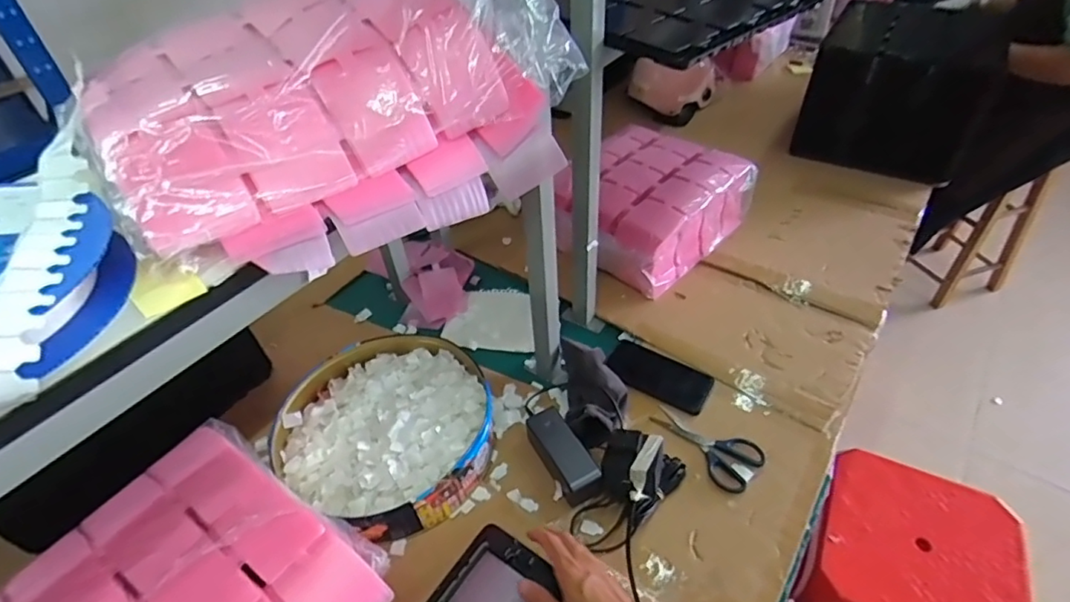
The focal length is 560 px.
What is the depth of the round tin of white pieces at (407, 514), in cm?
82.1
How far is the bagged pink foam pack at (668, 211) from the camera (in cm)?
112.5
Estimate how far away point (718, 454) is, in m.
0.81
